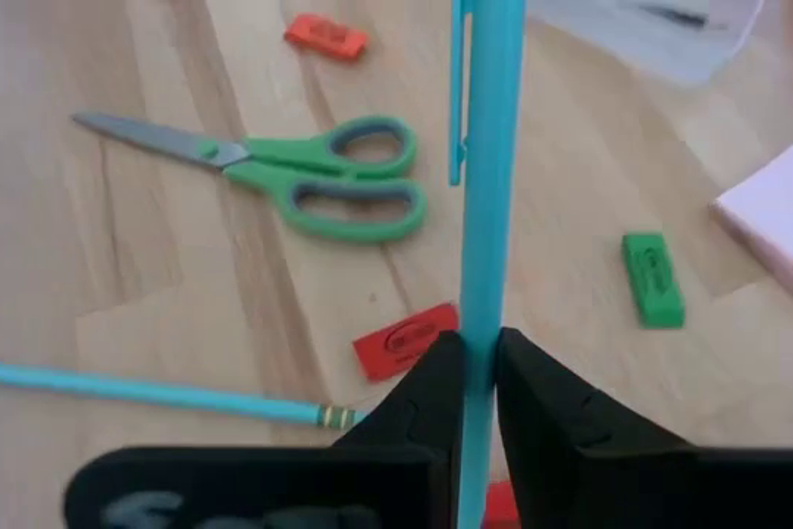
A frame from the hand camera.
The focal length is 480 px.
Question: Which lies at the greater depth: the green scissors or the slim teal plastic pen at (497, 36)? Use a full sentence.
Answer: Of the green scissors and the slim teal plastic pen at (497, 36), the more remote from the camera is the green scissors.

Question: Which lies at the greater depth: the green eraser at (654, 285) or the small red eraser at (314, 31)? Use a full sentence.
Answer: Of the green eraser at (654, 285) and the small red eraser at (314, 31), the more remote from the camera is the small red eraser.

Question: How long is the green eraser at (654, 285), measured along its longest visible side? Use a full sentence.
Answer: The true length of the green eraser at (654, 285), not its pixel size, is 4.8cm.

